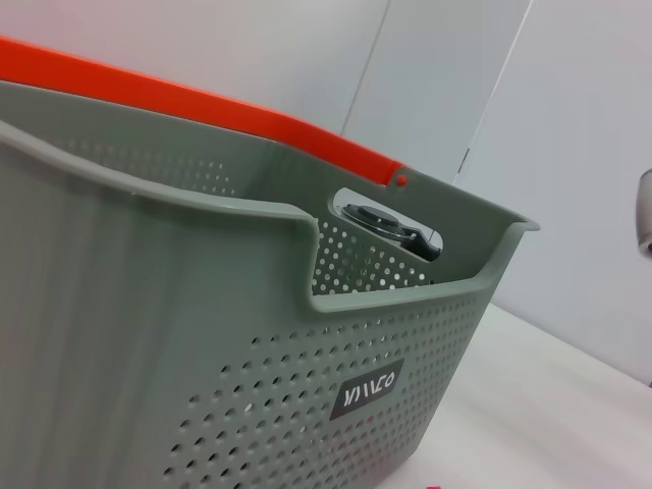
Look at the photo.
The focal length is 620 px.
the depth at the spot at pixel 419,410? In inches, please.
I'd say 15.6 inches.
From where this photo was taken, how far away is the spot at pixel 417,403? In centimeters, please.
Approximately 38.5 centimeters.
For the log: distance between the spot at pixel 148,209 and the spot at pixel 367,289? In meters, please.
It comes to 0.363 meters.
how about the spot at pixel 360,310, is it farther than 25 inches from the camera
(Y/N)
N
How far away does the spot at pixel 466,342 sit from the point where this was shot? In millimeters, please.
The depth is 419 millimeters.
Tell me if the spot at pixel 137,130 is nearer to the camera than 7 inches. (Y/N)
N
